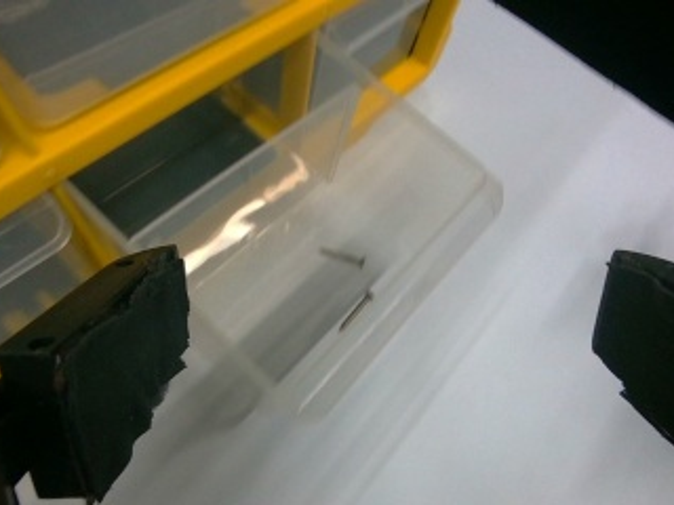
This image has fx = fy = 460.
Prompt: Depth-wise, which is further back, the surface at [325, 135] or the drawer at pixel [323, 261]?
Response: The drawer at pixel [323, 261] sits farther back.

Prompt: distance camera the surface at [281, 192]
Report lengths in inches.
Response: Its depth is about 8.4 in.

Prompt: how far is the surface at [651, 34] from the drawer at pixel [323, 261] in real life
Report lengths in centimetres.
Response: approx 40.6 cm

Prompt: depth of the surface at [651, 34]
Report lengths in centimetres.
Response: Somewhere near 42.3 cm.

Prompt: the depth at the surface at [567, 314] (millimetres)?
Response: About 275 mm.

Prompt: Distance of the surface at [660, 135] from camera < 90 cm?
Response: yes

